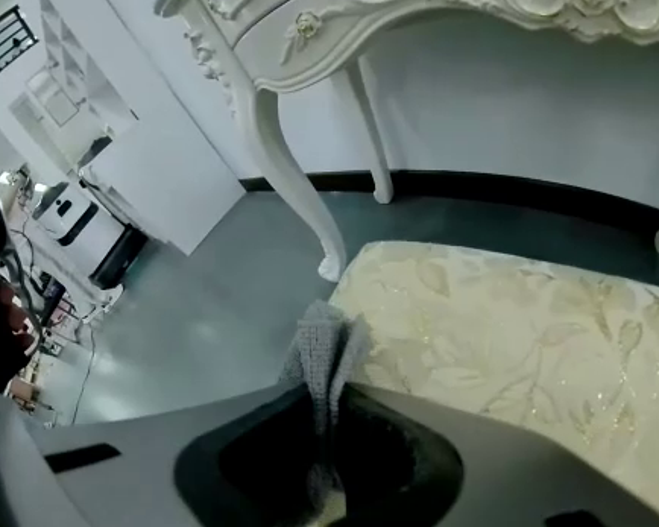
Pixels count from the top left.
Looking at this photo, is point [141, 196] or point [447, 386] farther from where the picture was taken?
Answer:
Point [141, 196].
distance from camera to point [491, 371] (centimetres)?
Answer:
8.4 cm.
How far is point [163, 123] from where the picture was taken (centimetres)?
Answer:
99.9 cm.
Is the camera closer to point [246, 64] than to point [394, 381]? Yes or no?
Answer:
No.
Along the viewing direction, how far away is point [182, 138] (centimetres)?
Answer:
110.0 cm.
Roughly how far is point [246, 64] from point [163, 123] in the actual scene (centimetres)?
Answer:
119.5 cm.
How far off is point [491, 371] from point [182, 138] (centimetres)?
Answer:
156.8 cm.
